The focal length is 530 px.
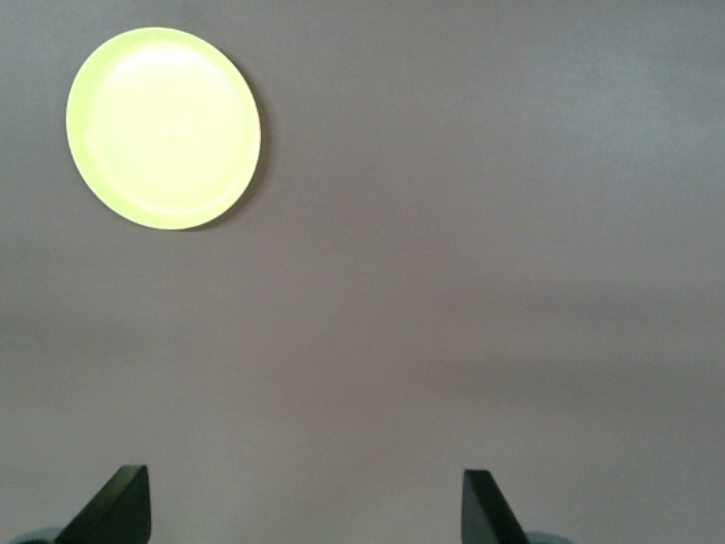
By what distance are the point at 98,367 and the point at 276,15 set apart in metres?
0.409

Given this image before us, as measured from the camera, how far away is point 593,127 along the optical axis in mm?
521

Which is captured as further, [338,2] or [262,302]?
[262,302]

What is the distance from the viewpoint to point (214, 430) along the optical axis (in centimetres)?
59.0

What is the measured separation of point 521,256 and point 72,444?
1.781 ft

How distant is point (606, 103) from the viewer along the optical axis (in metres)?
0.517

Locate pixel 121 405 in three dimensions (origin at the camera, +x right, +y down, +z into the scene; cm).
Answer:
(-27.1, 15.1, 58.2)

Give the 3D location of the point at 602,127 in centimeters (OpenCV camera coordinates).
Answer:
(23.1, -13.9, 52.2)

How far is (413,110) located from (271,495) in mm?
455

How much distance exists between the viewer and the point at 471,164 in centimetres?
52.8

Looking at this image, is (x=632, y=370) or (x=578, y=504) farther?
(x=578, y=504)

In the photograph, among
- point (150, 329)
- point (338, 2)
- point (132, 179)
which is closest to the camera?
point (338, 2)

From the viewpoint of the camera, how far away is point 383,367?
0.575 m

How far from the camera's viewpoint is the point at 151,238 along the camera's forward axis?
53.9 cm

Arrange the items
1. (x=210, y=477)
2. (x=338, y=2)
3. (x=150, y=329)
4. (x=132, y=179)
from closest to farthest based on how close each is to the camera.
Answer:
(x=338, y=2) < (x=132, y=179) < (x=150, y=329) < (x=210, y=477)

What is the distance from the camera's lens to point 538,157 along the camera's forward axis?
527mm

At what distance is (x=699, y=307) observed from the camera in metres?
0.565

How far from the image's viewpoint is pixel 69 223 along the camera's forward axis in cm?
53.4

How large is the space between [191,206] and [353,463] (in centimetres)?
33.6

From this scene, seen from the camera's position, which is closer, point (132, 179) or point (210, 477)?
point (132, 179)

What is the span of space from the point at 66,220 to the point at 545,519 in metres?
0.632

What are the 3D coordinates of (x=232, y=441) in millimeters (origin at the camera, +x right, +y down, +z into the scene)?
(-148, 193, 594)

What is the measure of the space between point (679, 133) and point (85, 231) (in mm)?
598
